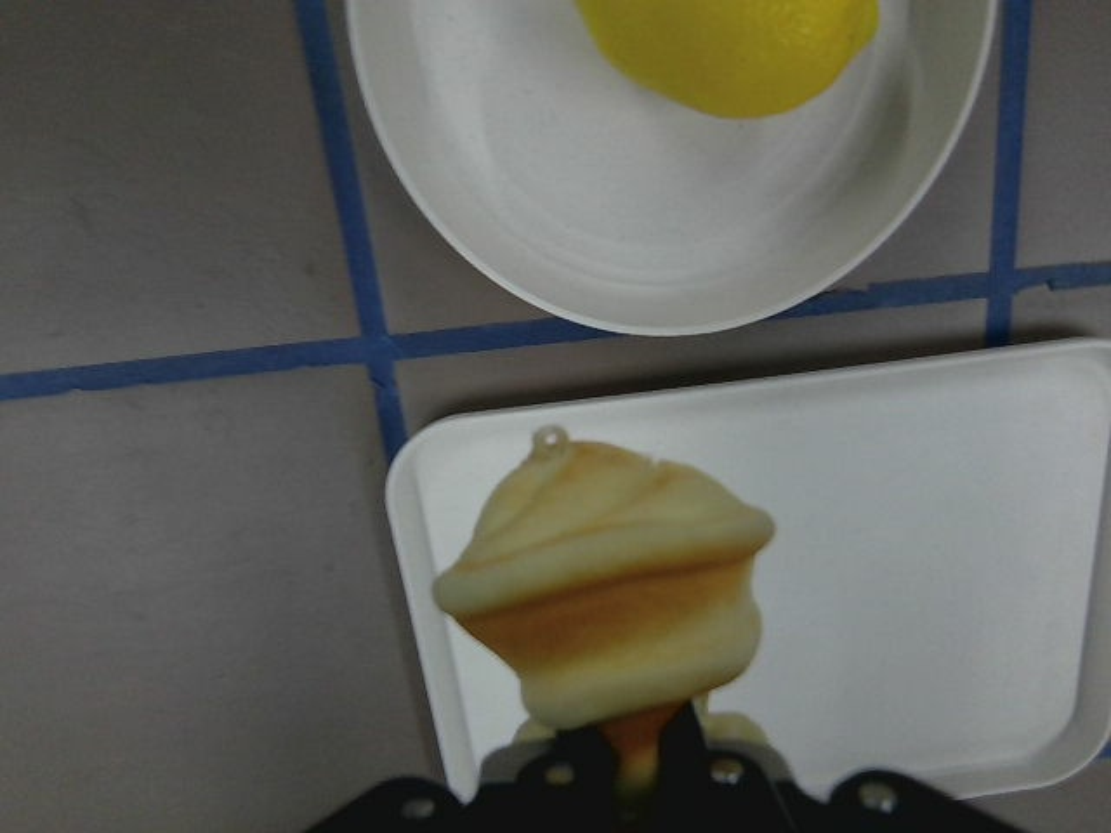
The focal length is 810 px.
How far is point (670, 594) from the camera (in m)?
0.115
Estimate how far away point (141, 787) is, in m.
0.389
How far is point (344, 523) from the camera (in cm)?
34.3
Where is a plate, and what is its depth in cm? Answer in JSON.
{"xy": [634, 212], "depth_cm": 29.5}
